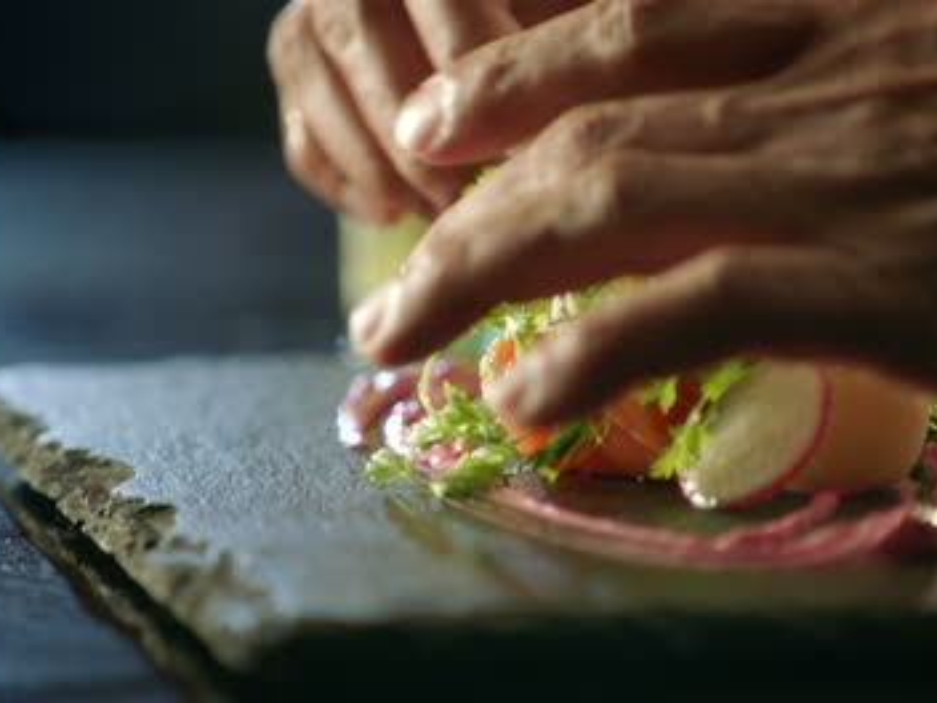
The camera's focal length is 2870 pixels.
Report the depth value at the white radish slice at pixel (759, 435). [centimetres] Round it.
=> approximately 52 centimeters
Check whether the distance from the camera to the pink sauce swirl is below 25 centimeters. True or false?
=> false
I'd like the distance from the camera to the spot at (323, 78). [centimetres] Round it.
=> approximately 61 centimeters
